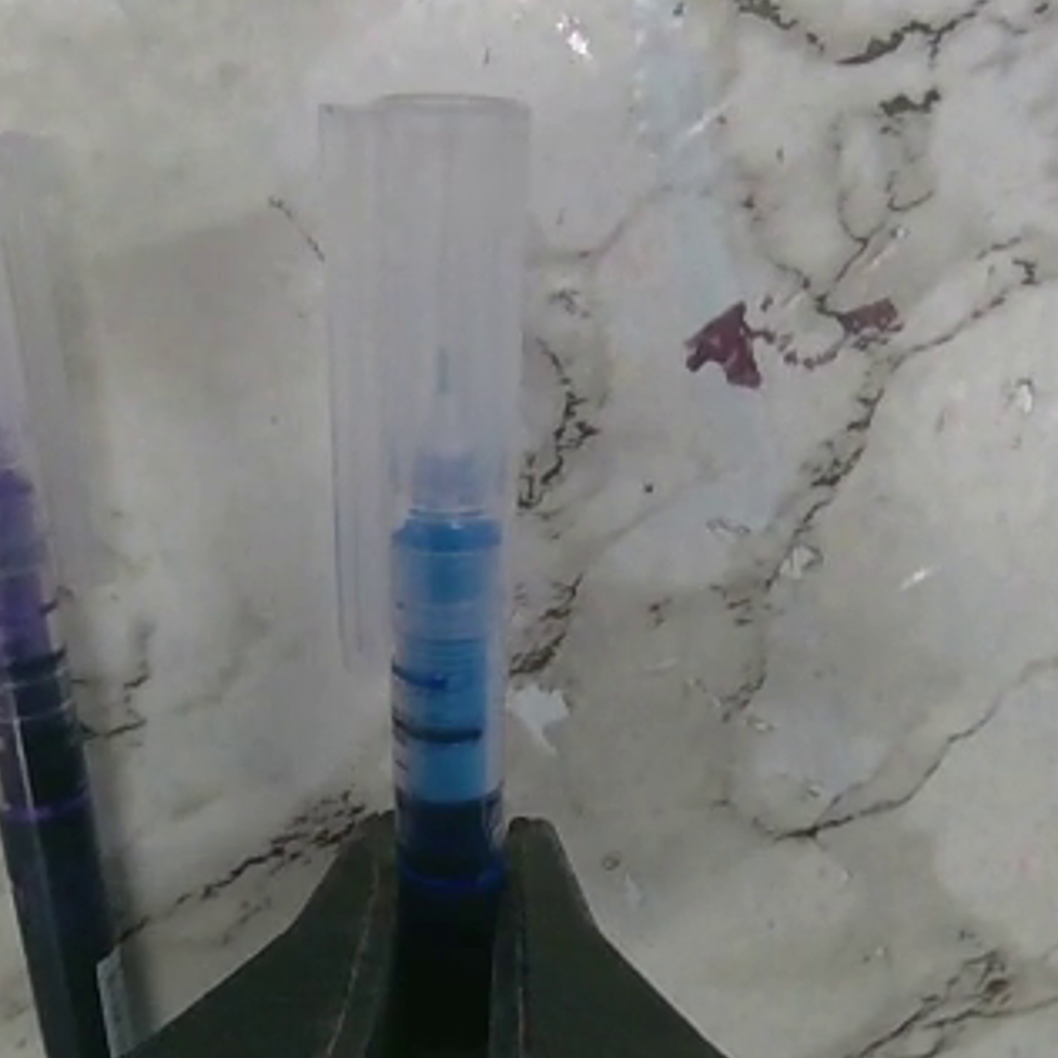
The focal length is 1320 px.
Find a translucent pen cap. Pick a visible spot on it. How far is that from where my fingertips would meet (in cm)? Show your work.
Where the fingertips would meet: at (463, 849), depth ≈ 14.9 cm
Translucent pen cap: at (420, 172), depth ≈ 12.9 cm
Forward = object depth − fingertip depth = 12.9 − 14.9 = -2.0 cm
Right of the fingertips ≈ -0.3 cm
Down from the fingertips ≈ -6.9 cm
Distance = √(forward² + right² + down²) = √((-2.0)² + (-0.3)² + (-6.9)²) = 7.2 cm
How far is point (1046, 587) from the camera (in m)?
0.16
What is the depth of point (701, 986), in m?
0.17
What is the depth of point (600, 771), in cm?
15.7
